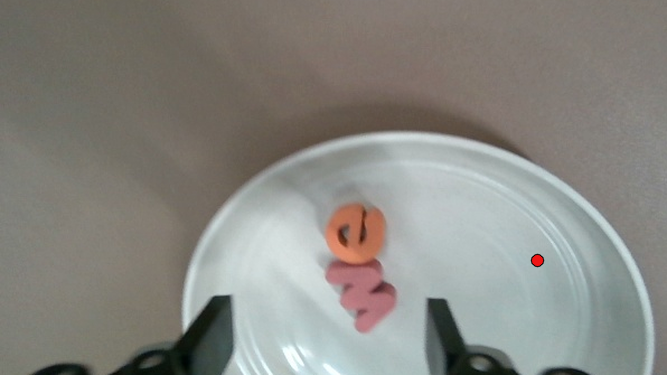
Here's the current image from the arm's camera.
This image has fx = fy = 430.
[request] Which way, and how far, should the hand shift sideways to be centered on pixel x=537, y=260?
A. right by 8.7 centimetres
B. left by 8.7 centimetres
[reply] A
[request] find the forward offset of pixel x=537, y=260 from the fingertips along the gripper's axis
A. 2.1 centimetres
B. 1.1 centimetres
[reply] A
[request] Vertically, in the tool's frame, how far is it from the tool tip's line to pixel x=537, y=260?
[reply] up by 1.4 centimetres
